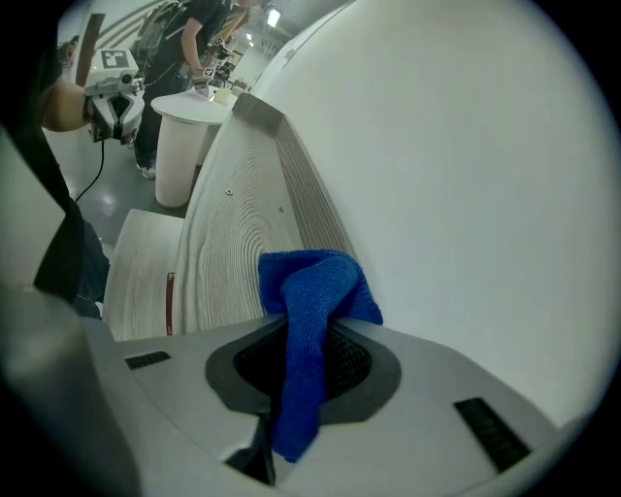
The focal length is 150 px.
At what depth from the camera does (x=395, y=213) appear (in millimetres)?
121

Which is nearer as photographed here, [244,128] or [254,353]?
[254,353]

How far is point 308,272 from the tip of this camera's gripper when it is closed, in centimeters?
3.1

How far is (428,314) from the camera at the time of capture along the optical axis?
3.49 inches

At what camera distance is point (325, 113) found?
0.701 feet

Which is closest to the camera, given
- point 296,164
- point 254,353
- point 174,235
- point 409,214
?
point 254,353

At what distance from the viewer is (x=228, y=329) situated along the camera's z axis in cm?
6.9

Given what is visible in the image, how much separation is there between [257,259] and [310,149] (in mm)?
207

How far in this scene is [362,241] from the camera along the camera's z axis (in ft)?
0.466

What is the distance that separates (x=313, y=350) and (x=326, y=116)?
0.321m

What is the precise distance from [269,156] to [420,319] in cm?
31.7

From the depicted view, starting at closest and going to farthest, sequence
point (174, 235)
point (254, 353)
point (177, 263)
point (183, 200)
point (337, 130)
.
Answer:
point (254, 353)
point (177, 263)
point (337, 130)
point (174, 235)
point (183, 200)

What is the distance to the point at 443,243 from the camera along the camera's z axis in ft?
0.291

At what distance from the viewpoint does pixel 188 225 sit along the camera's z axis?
0.099m

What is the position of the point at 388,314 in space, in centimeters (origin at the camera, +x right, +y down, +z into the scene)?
(7.2, 6.4, 11.1)

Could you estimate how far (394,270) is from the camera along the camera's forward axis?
115 mm

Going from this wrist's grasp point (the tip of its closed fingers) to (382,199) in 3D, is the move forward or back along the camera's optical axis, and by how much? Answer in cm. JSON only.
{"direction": "forward", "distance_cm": 2.4}

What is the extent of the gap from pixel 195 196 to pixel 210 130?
1491 millimetres

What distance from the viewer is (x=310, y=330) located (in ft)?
0.283

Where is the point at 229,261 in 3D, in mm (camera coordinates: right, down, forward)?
(-63, 16, 110)

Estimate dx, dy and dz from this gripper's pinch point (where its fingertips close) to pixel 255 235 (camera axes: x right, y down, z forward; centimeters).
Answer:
(-4.5, -6.0, 3.4)

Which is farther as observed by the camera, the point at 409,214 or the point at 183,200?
the point at 183,200

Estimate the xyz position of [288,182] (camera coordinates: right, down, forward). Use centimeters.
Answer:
(-3.1, -9.9, 23.1)

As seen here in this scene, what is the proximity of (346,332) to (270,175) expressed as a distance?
22.8cm

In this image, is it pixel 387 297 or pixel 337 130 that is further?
pixel 337 130

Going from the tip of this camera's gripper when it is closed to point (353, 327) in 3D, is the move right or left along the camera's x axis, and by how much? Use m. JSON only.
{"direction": "right", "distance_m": 0.035}

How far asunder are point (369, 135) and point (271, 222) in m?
0.160
